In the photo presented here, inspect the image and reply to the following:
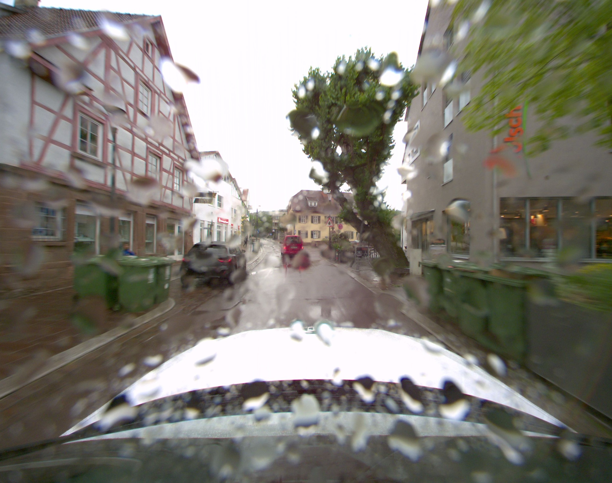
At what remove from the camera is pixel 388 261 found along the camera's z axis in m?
11.3

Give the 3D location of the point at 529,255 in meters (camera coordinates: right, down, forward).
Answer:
(8.35, 0.57, 8.72)

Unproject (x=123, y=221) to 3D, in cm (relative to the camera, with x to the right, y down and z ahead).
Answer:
(-761, -74, 934)

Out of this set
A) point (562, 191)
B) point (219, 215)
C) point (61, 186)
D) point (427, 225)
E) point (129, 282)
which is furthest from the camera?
point (219, 215)

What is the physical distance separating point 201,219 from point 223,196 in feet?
19.6

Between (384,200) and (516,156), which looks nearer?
(516,156)

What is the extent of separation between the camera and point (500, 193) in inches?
343

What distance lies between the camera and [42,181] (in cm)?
602

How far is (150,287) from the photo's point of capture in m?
5.05

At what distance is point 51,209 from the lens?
21.0 ft

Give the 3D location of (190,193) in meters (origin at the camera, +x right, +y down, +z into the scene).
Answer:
(-7.12, -2.71, 13.60)

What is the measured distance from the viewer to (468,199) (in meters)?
9.93

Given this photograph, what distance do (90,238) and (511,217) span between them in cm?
2020

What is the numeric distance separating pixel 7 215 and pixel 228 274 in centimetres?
518

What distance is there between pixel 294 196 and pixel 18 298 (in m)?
46.7

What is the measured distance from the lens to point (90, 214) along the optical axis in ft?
24.8

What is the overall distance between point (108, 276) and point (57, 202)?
3.71m

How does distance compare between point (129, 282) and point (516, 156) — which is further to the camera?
point (129, 282)

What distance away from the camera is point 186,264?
7408mm

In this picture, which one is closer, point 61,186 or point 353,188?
point 61,186

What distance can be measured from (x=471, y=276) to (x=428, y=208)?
12369 mm

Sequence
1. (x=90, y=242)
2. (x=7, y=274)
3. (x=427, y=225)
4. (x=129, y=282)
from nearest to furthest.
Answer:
(x=129, y=282) < (x=7, y=274) < (x=90, y=242) < (x=427, y=225)

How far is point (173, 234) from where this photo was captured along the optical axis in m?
12.4
